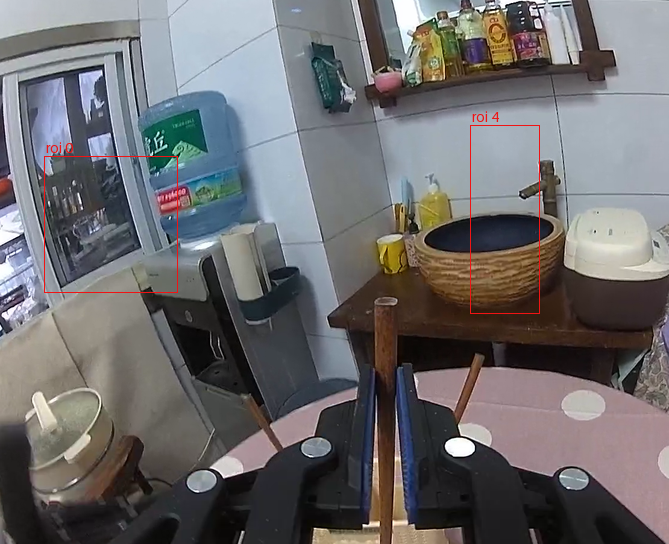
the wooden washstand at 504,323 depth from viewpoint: 71.8 cm.
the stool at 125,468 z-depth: 53.6 cm.
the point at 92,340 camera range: 90.4 cm.
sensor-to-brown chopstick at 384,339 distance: 11.9 cm.
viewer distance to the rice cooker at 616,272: 50.6 cm.
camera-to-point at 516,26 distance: 72.5 cm.
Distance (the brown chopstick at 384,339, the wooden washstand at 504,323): 69.5 cm.
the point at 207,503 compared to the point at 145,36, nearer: The point at 207,503.
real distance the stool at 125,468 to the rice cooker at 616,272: 95.4 cm.
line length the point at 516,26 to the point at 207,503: 107.4 cm.
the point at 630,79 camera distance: 66.8 cm.
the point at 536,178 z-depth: 95.4 cm.
